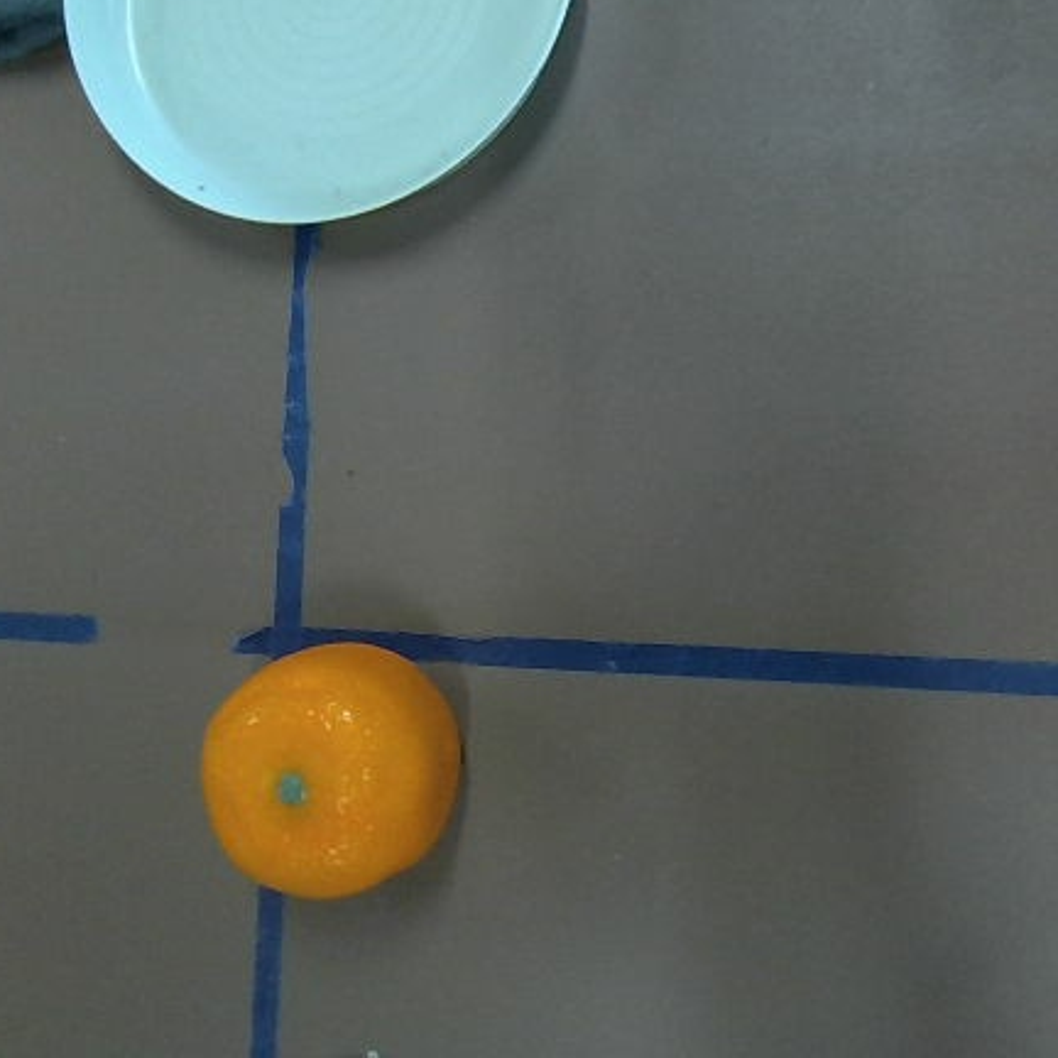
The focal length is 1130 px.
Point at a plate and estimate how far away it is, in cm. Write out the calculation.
Position in the image: (300, 52)
Edges: (72, 52), (549, 52)
Size in the image = 549 − 72 = 477 px
Physical size ≈ 16.9 cm
Depth = focal length × physical size ÷ size in the image = 1130 × 16.9 ÷ 477 = 40.0 cm
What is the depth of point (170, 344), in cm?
39.8
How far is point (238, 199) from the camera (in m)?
0.382
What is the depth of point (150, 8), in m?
0.405
